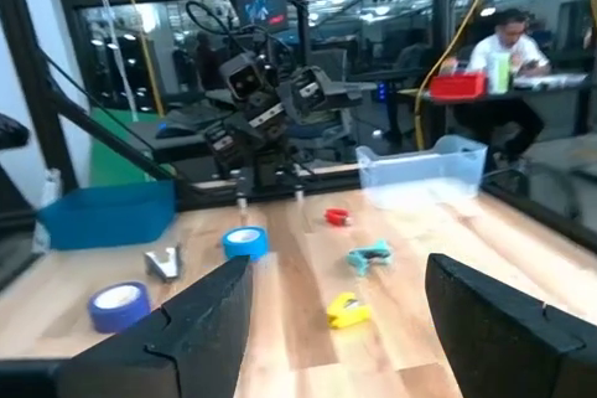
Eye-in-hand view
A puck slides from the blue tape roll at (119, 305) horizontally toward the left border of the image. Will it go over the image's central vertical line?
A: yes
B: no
B: no
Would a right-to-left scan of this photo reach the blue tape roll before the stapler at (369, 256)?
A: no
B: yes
A: no
